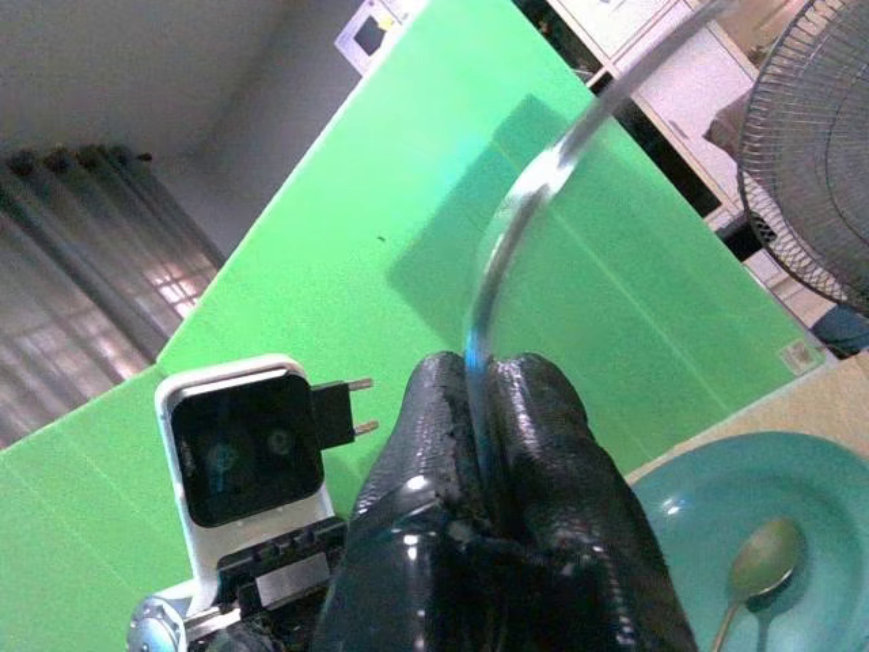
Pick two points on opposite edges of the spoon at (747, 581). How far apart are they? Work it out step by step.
Real span ≈ 2.7 cm
Endpoints: (731, 566), (763, 596)
Apparent span = √((763 - 731)² + (596 - 566)²) = 44 px
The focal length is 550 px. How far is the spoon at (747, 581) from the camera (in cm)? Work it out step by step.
Distance from the camera = focal length · real span / apparent span = 550 · 2.7 / 44 = 33.8 cm
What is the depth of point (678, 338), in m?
0.502
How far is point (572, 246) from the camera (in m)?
0.512
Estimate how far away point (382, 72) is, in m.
0.531
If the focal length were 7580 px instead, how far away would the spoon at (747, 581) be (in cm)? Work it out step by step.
Distance from the camera = focal length · real span / apparent span = 7580 · 2.7 / 44 = 465.1 cm
